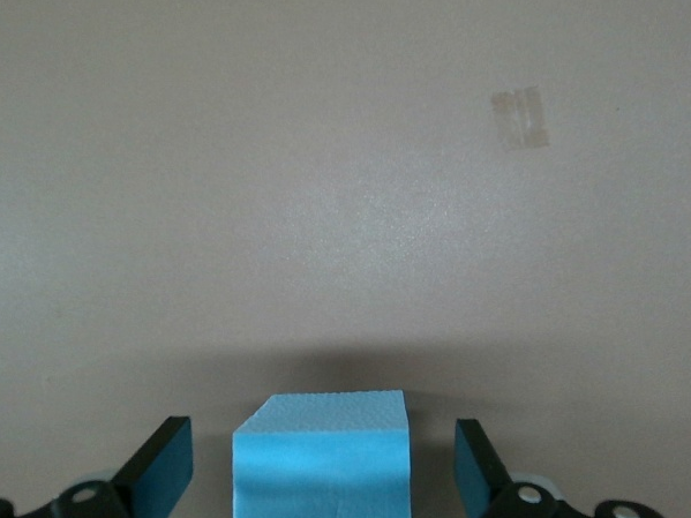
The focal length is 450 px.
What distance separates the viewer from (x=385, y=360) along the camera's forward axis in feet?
0.631

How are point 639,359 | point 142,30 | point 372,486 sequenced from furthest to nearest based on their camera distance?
point 142,30 → point 639,359 → point 372,486

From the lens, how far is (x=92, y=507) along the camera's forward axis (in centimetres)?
10.0

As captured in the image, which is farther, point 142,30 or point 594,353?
point 142,30

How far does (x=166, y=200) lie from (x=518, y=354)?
0.553 feet

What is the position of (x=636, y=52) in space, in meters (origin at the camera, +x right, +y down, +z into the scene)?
(0.127, -0.090, 0.191)

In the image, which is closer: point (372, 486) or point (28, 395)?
point (372, 486)

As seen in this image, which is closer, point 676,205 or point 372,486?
point 372,486

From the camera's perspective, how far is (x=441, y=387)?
19.0cm

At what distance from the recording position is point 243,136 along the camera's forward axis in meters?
0.201

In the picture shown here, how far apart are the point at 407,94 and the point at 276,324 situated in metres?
0.117

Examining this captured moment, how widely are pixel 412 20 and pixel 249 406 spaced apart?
0.186 m

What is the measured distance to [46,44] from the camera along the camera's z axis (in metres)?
0.210

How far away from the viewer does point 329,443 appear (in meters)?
0.135

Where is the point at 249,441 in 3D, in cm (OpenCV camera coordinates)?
(-2.9, 5.6, 13.7)

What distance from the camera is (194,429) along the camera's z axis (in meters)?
0.196

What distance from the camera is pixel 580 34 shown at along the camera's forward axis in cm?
19.3

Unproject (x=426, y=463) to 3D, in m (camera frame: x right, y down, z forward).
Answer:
(0.035, 0.087, 0.190)

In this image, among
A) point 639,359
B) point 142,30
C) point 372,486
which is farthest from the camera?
point 142,30

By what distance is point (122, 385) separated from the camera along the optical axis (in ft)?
0.654

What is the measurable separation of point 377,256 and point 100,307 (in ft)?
0.414

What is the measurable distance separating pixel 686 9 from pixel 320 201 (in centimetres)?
18.0

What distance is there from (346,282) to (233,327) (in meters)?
0.054
